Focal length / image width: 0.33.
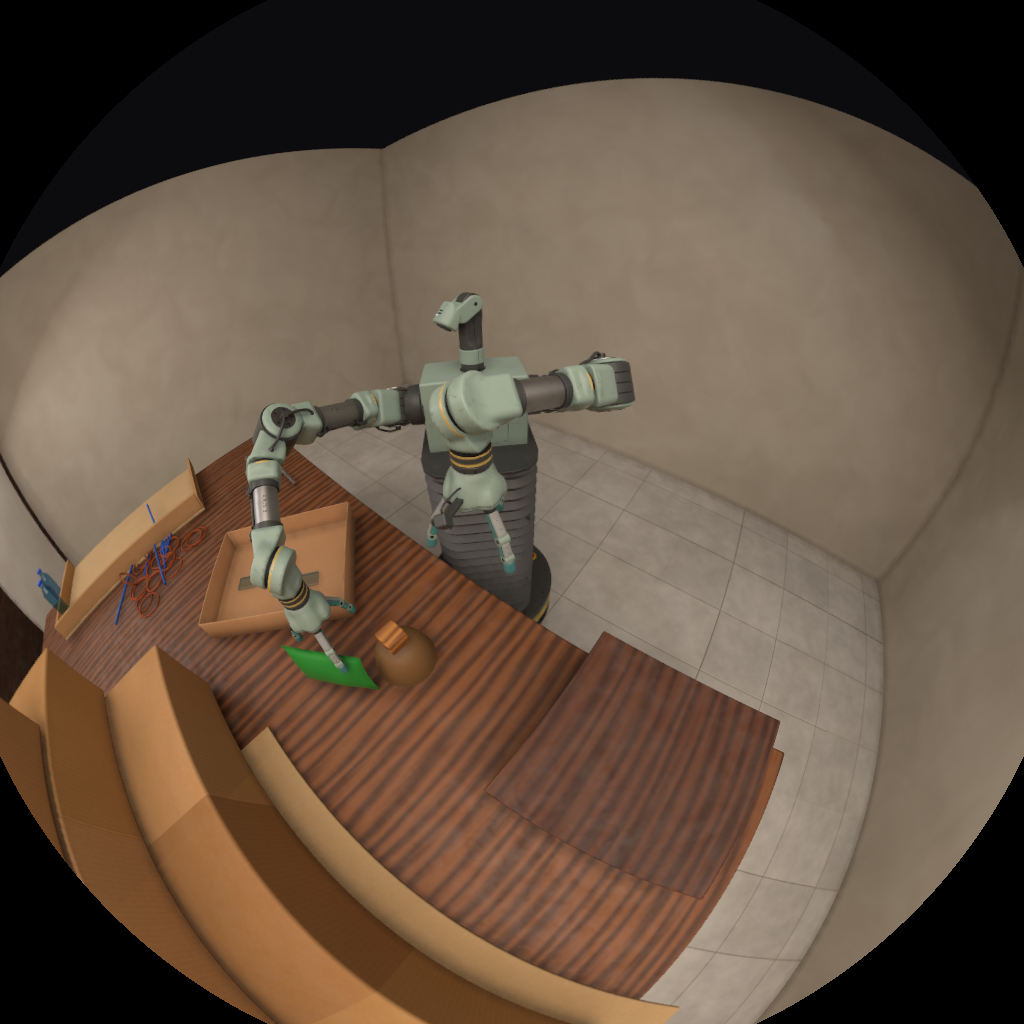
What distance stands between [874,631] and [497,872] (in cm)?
264.0

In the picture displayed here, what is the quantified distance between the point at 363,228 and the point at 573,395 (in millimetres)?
3620

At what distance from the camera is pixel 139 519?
1.035 m

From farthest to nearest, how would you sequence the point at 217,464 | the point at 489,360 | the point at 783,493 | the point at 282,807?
the point at 783,493 → the point at 217,464 → the point at 489,360 → the point at 282,807

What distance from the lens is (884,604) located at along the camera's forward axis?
1.335 metres

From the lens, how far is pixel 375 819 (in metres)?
0.439

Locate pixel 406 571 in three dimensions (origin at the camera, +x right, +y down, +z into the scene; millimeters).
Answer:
(-292, 164, 906)

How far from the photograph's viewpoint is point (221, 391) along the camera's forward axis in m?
2.092

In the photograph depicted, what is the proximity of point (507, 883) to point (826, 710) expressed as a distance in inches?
71.93

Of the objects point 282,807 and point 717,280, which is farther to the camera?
point 717,280

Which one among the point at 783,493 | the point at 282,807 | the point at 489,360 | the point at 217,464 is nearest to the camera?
the point at 282,807

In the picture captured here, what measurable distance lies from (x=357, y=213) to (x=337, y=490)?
10.309 ft

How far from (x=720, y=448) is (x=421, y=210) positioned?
10.755 ft

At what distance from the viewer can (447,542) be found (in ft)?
3.391

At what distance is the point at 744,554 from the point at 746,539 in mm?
155

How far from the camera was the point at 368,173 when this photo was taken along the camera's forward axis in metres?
1.971

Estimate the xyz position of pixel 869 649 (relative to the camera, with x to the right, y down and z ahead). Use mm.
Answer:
(2291, 881, 1190)

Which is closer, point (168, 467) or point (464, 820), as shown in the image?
point (464, 820)

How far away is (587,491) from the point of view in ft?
7.553

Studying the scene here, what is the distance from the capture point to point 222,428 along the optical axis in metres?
2.238

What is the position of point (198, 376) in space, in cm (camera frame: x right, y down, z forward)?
(-262.8, -113.6, 184.5)

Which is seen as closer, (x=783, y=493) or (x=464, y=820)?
(x=464, y=820)

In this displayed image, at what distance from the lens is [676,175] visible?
1.123 m
